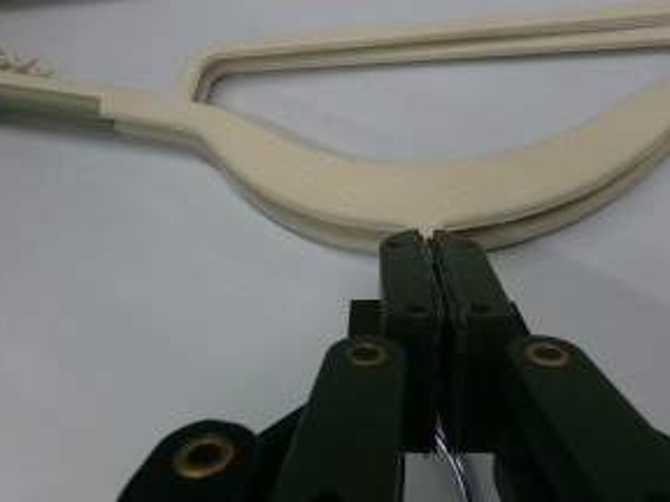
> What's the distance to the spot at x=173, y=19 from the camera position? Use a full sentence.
The camera is separated from the spot at x=173, y=19 by 7.6 inches.
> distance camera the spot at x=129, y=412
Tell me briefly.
The depth at the spot at x=129, y=412 is 5.0 inches.
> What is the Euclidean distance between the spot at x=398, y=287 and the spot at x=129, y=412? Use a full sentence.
Measured point to point, the spot at x=398, y=287 and the spot at x=129, y=412 are 3.2 inches apart.
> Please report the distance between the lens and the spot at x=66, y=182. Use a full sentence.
In this image, the depth of the spot at x=66, y=182 is roughly 6.7 inches.
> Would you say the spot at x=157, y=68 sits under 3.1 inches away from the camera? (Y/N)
N
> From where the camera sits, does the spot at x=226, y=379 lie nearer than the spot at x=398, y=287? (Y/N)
N
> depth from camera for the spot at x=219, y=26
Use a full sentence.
In camera coordinates, the spot at x=219, y=26 has a depth of 7.3 inches.
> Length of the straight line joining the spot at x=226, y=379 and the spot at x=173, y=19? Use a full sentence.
distance from the spot at x=226, y=379 to the spot at x=173, y=19 is roughly 5.5 inches
